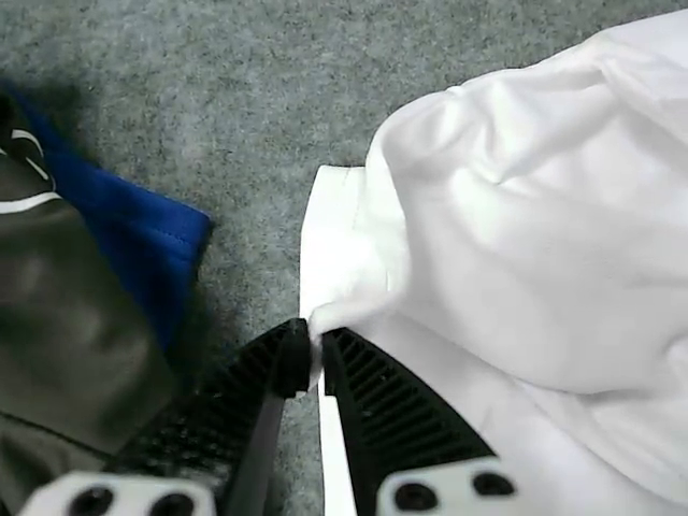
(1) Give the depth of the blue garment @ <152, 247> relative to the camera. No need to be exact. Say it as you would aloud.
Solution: twenty-two centimetres
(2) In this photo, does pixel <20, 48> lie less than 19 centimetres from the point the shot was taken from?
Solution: nope
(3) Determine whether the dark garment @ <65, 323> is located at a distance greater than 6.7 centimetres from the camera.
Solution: yep
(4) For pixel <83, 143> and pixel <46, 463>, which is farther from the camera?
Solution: pixel <83, 143>
